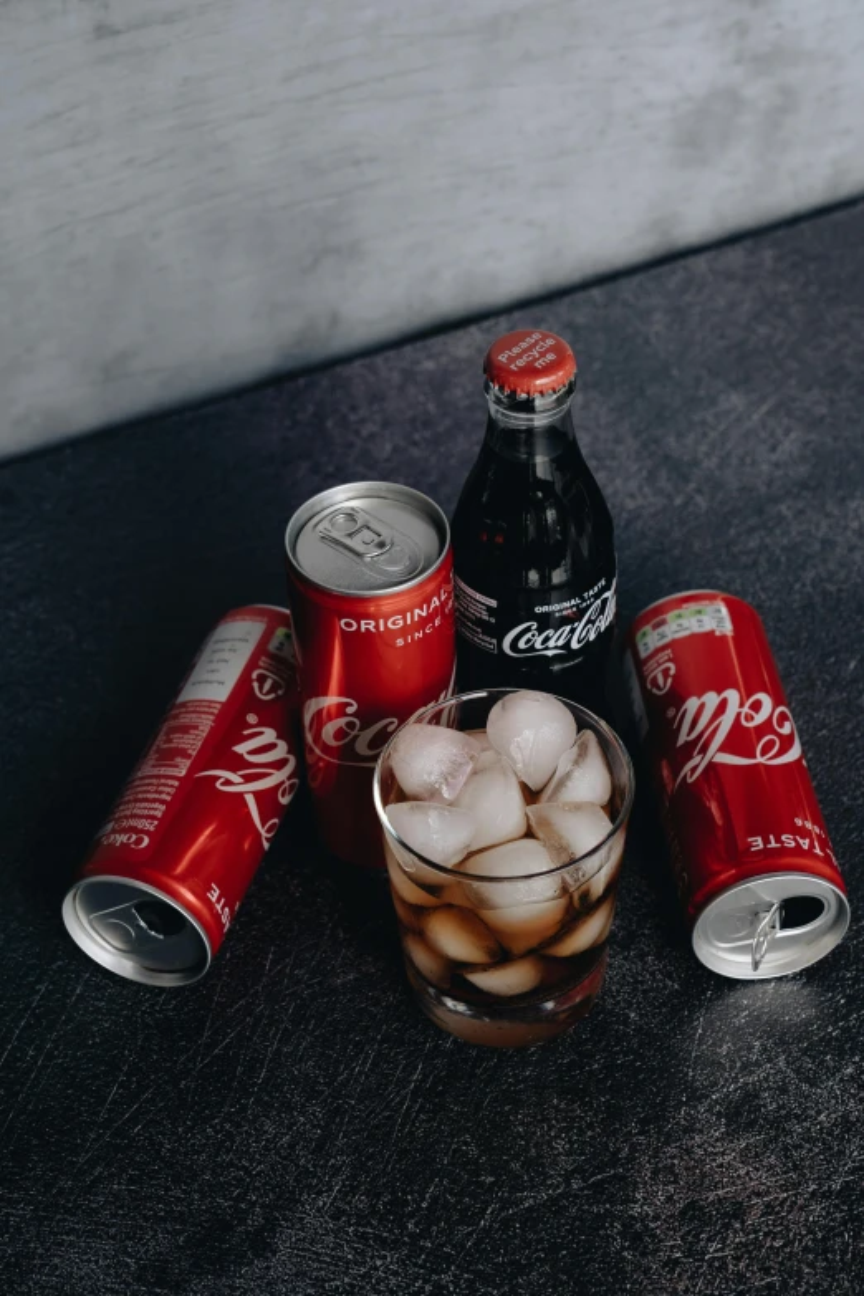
Q: What is the depth value of the glass rim?
A: Approximately 60.0 cm
Q: distance camera the glass tumbler
A: Approximately 60.9 cm
Q: distance from the glass rim at (485,876) to the red bottle cap at (530,363)?
A: Approximately 17.1 cm
Q: Depth of the red bottle cap from the viewer?
A: Approximately 63.9 cm
